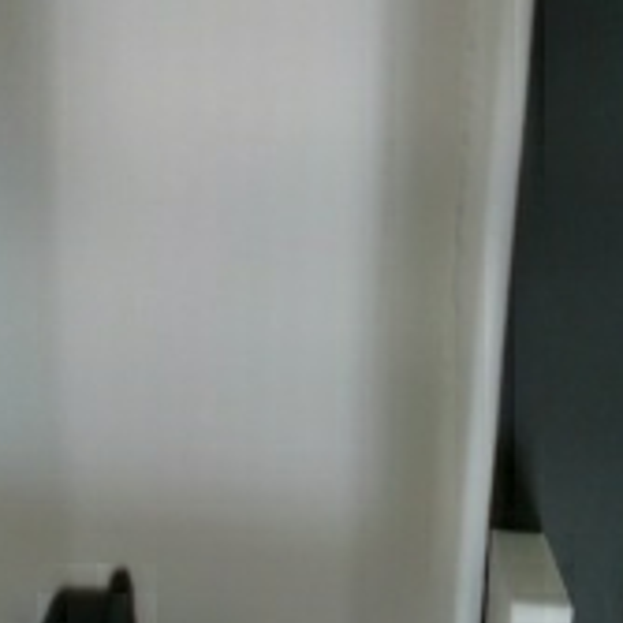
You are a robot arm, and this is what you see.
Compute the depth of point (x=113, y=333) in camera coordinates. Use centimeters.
approximately 22.1 cm
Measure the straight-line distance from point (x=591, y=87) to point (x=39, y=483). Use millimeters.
approximately 218 mm
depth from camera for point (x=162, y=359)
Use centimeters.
approximately 22.2 cm
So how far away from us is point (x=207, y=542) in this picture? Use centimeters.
approximately 23.2 cm
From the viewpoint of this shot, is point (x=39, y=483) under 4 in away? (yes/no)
no
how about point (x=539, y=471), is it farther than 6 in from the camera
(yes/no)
yes
